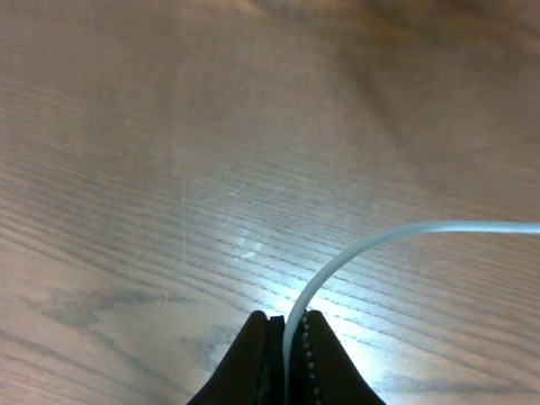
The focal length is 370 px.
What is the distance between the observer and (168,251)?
241 mm

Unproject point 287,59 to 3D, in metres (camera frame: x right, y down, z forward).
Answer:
(0.010, -0.080, 0.205)

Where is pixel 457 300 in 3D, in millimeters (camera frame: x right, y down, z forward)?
(112, 59, 213)

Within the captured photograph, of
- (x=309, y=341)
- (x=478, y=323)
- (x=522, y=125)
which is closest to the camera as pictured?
(x=309, y=341)

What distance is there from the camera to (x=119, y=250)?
0.247 m

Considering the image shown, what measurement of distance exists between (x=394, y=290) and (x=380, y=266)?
1.8 cm

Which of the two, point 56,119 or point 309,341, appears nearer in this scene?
point 309,341

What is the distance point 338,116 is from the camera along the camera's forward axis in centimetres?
20.6

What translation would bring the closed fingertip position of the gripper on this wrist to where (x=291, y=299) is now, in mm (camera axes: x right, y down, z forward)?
(11, 28, 137)

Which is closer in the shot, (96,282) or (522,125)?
(522,125)

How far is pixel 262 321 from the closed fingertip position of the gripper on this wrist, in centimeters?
1.2

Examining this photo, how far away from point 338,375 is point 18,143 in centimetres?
26.3

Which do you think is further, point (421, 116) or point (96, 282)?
point (96, 282)

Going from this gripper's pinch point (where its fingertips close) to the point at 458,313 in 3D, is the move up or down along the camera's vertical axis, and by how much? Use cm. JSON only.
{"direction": "down", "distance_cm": 3.3}

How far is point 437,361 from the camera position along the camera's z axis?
0.222 metres

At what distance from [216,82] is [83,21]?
8.9 centimetres

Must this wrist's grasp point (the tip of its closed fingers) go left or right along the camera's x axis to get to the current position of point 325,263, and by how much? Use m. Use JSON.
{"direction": "right", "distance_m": 0.031}

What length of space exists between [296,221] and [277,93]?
7.5 cm

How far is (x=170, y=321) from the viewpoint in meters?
0.251

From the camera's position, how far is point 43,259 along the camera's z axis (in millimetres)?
260

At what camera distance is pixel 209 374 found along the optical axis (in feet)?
0.832

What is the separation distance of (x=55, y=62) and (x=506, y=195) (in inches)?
10.98

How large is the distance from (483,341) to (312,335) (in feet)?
0.625

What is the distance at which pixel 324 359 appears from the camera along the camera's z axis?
6.8cm

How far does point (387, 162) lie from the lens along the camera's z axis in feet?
0.674

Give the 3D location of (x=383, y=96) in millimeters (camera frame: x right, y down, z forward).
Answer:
(63, -59, 199)

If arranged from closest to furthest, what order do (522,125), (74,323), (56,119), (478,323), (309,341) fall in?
(309,341) < (522,125) < (478,323) < (56,119) < (74,323)
